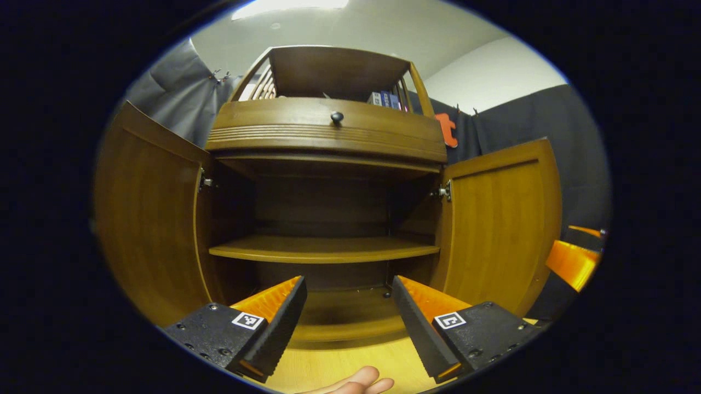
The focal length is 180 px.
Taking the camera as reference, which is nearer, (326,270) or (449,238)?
(449,238)

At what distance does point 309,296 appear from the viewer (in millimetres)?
592

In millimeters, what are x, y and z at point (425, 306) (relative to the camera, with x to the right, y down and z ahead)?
(51, 80, 88)

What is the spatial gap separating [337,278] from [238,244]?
1.526ft

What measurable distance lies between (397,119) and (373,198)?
38.7 cm

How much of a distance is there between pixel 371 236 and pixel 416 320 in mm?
613

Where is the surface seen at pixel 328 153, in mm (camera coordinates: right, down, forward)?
(-38, -98, 316)

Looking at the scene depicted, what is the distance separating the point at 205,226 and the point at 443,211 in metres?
0.514

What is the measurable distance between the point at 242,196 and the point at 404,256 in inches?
19.68

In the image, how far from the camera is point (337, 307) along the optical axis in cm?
50.4

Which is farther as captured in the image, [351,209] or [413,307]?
[351,209]

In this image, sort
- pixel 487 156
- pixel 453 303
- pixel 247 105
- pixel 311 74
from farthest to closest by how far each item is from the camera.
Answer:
pixel 311 74
pixel 247 105
pixel 487 156
pixel 453 303

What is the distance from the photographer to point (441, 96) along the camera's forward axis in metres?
1.246

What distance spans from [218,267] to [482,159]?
59.9 centimetres

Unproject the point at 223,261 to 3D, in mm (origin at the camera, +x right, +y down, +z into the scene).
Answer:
(-293, 165, 308)

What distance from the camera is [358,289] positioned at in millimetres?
668

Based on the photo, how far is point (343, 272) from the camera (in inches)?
26.22

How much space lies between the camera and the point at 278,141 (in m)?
0.284

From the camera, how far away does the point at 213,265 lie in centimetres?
25.8

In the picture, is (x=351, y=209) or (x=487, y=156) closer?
(x=487, y=156)

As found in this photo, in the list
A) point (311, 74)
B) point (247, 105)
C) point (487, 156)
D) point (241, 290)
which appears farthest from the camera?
point (311, 74)

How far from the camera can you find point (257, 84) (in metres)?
0.415

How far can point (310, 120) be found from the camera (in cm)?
30.4
